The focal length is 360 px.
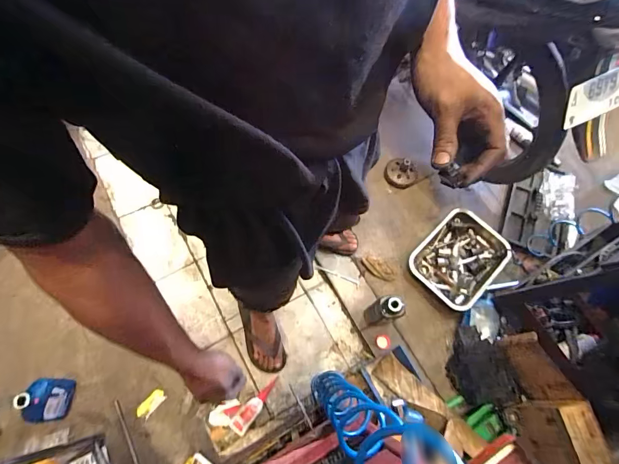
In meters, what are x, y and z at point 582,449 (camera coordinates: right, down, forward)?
(0.653, 0.521, 0.866)

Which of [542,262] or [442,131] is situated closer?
[442,131]

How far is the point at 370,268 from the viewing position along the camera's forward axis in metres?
1.31

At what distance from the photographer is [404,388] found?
1.11m

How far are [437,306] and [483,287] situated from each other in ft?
0.58

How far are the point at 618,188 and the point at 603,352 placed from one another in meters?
0.69

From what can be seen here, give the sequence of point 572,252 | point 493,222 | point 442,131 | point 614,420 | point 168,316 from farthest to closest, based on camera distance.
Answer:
1. point 493,222
2. point 572,252
3. point 614,420
4. point 168,316
5. point 442,131

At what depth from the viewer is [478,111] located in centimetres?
31.7

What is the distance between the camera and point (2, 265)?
4.076ft

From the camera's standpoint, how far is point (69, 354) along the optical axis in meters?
1.16

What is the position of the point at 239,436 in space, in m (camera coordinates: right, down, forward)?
(-0.215, 0.627, 1.108)

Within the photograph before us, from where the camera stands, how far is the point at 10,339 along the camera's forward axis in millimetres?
1171

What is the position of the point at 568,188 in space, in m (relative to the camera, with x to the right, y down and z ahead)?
(1.010, -0.170, 1.413)

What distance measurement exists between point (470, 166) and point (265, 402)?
1.05 meters

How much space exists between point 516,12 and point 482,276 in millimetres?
833

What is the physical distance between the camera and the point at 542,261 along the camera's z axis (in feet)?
4.10

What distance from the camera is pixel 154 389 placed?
114.6cm

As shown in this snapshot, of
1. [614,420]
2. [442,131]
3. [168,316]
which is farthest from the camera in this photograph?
[614,420]

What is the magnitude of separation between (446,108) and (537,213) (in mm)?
1295

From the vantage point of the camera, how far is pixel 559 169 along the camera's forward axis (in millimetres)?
1468

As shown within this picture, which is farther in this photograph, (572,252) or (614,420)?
(572,252)

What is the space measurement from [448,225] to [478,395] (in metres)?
0.59

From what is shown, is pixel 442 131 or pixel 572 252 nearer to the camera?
pixel 442 131
